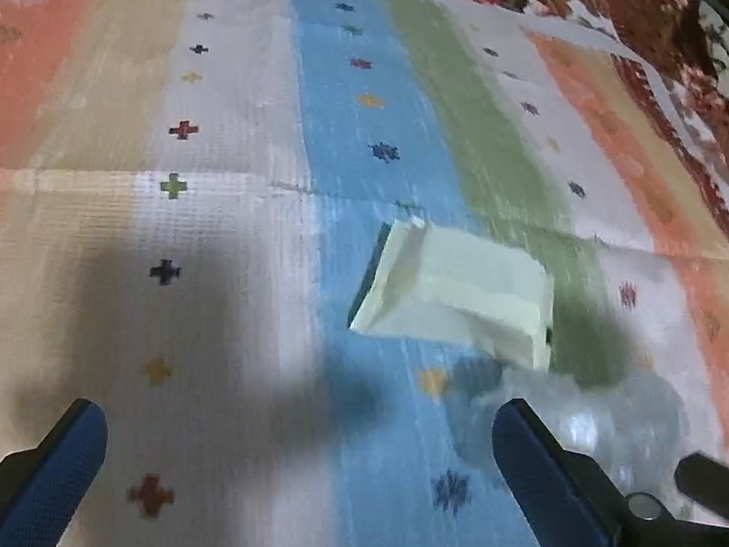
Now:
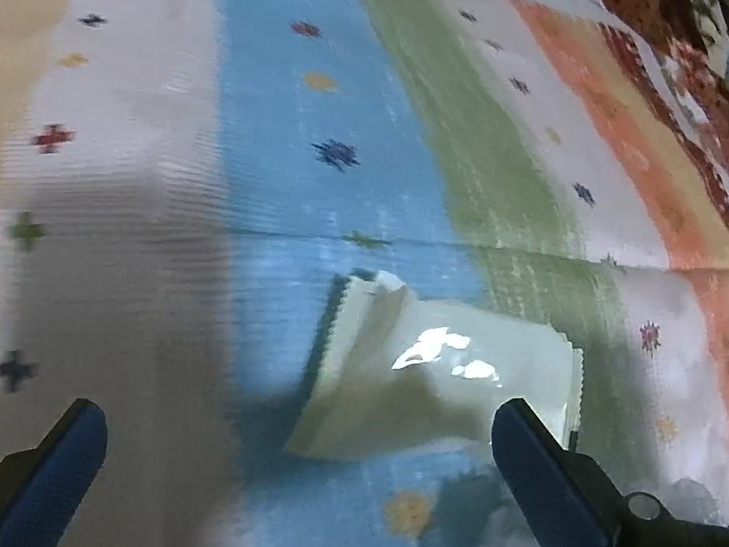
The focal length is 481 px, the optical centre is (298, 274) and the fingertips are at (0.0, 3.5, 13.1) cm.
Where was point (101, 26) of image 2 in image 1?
[207, 54]
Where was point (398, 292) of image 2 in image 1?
[423, 224]
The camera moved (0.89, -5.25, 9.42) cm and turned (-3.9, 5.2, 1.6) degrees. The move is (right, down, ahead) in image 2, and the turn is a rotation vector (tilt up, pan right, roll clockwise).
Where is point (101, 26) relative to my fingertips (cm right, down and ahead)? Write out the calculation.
In image 1: (207, 54)
Lens distortion: too large to triangulate
Depth ≈ 25.3 cm
Right of the camera ≈ -12.3 cm
Down from the camera ≈ -15.4 cm
From the fingertips = (right, down, depth) - fingertips = (-12.3, -15.4, 25.3) - (0.0, 3.5, 13.1) = (-12.3, -18.9, 12.2) cm
Would closing now pinch that exact spot? no
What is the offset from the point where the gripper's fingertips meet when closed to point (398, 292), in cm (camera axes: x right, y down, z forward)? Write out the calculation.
In image 1: (423, 224)
Lens distortion: small
With the camera's turn undone = (423, 224) rotated by (3.9, -5.2, -1.6) degrees = (376, 189)
Disparity in y = 189 - 292 = -103 px
Pixels from centre = 189 - 274 = -85 px
Depth = (focal length * move down - pixels from centre * move ahead) / disparity = (481 * (-5.25) - (-85) * 9.42) / (-103) = (-2525.25 - (-800.7)) / (-103) = -1724.55 / (-103) = 16.7 cm
Right of the camera = (x - centre x) * depth / focal length = (398 - 298) * 16.7 / 481 = 3.5 cm
Down from the camera = (y - centre y) * depth / focal length = (292 - 274) * 16.7 / 481 = 0.6 cm
From the fingertips = (right, down, depth) - fingertips = (3.5, 0.6, 16.7) - (0.0, 3.5, 13.1) = (3.5, -2.9, 3.6) cm
Would closing now pinch that exact spot? no
